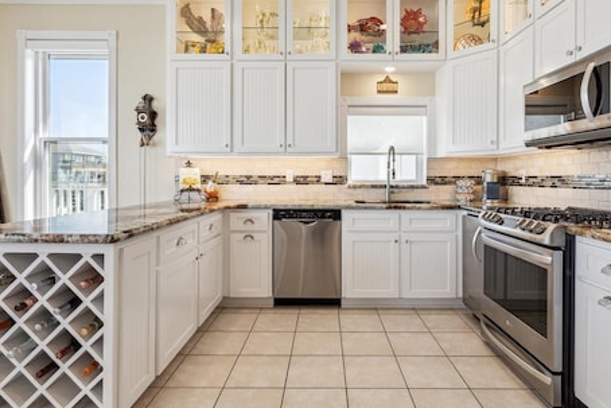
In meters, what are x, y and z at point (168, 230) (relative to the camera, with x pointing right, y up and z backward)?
(-0.77, -0.15, -2.27)

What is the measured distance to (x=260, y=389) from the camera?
2175mm

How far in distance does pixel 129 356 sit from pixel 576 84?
8.87 ft

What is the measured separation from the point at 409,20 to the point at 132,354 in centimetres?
339

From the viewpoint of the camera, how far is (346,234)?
11.2 ft

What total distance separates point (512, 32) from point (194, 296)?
10.1 feet

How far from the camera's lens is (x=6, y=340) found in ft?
5.72

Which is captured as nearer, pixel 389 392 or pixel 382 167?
pixel 389 392

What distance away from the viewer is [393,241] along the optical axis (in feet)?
11.1

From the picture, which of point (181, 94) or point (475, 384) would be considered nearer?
point (475, 384)

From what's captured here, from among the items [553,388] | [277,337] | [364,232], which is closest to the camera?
[553,388]

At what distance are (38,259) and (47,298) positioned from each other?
0.55 ft

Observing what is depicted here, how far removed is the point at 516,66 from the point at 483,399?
91.3 inches

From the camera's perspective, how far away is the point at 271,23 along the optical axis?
11.7ft

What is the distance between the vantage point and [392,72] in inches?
149

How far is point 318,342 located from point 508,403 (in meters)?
1.20

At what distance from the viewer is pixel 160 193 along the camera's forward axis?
4023 mm

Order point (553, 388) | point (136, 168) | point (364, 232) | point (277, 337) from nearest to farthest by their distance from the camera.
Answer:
point (553, 388) → point (277, 337) → point (364, 232) → point (136, 168)

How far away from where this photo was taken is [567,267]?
187 centimetres

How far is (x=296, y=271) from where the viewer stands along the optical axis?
3.47 metres

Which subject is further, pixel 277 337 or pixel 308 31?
pixel 308 31

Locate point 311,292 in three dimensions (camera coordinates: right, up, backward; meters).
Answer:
(0.06, -0.77, -3.48)

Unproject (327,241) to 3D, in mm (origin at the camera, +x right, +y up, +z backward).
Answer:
(199, -319, -3427)
